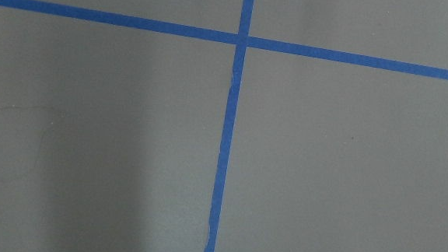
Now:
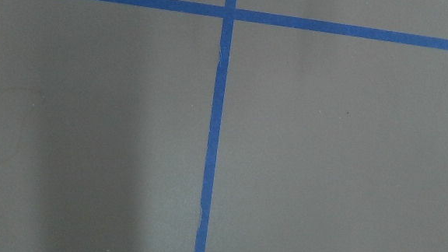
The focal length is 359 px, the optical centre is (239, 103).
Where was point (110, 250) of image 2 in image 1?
out of view
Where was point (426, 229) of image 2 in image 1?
[425, 251]
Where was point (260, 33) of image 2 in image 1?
[270, 59]
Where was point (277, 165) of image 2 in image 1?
[283, 186]
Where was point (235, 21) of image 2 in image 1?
[247, 48]
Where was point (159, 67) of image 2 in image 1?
[173, 90]
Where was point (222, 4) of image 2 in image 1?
[236, 32]
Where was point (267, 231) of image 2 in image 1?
[272, 250]
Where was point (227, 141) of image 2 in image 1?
[236, 162]
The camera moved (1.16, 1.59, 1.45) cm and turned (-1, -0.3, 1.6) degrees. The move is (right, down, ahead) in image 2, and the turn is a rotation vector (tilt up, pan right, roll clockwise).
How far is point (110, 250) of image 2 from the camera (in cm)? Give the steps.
In image 1: out of view, so can't triangulate
Depth: about 33.8 cm
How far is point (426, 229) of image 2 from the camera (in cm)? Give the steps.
In image 1: (425, 251)
Lens distortion: small
Without the rotation = (425, 251) rotated by (1, 0.3, -1.6) degrees = (430, 239)
Disparity in y = 239 - 229 = 10 px
Pixels from centre = 239 - 103 = 136 px
Depth = (focal length * move down - pixels from centre * move ahead) / disparity = (359 * 1.59 - 136 * 1.45) / 10 = (570.81 - 197.2) / 10 = 373.61 / 10 = 37.4 cm
